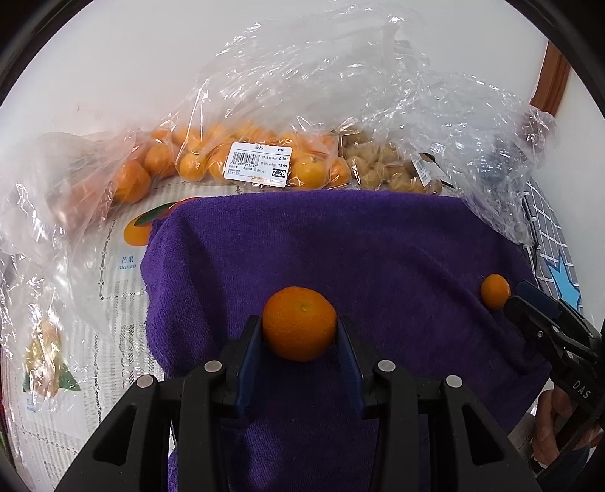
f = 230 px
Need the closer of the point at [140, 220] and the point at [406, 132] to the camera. point at [140, 220]
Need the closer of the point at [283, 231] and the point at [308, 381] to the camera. point at [308, 381]
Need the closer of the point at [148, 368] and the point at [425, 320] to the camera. point at [148, 368]
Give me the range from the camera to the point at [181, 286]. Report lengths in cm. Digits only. 10.9
